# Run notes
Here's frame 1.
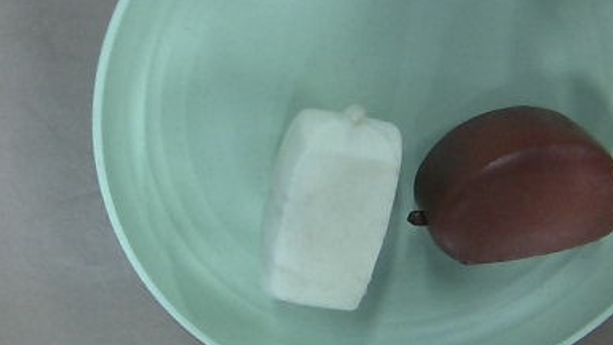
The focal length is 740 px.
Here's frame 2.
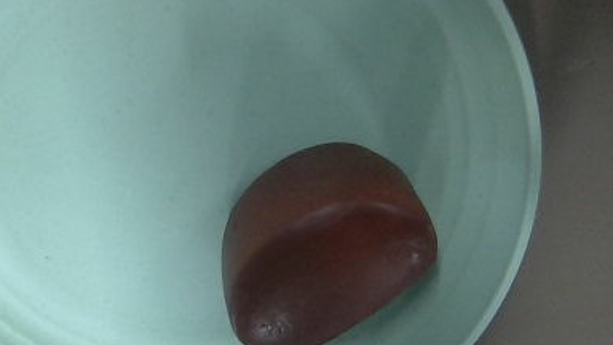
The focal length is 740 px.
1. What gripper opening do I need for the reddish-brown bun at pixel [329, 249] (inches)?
2.4
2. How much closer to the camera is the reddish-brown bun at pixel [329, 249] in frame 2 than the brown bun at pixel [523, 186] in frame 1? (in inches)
1.3
